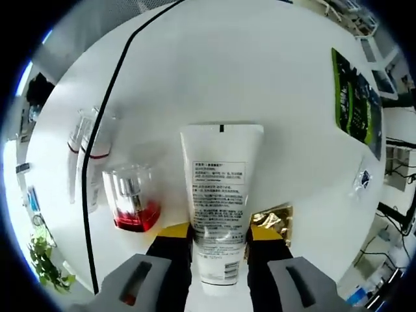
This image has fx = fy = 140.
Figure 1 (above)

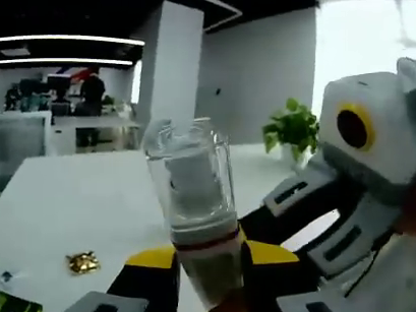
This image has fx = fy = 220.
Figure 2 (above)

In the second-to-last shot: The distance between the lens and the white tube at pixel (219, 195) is 4 in.
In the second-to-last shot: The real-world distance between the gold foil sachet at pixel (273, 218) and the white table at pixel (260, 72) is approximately 5 in.
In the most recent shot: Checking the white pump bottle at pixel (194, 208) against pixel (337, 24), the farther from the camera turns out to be pixel (337, 24).
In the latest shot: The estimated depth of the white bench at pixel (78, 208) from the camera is 21 in.
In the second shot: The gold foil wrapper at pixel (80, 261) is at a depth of 13 in.
